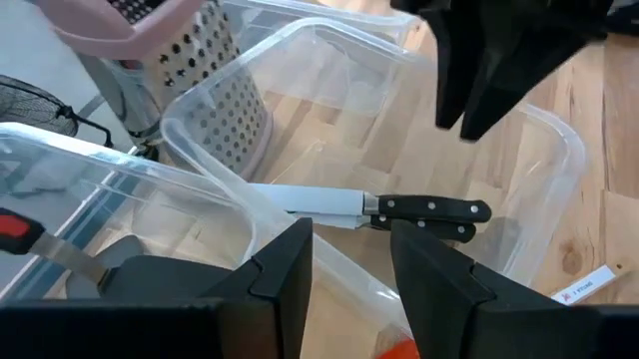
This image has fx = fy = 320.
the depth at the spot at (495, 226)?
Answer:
34.5 cm
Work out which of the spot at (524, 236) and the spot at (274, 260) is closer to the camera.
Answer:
The spot at (274, 260)
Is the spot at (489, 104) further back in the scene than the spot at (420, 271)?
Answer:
Yes
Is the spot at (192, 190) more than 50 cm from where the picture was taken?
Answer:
No
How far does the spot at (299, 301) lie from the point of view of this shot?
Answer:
8.3 cm
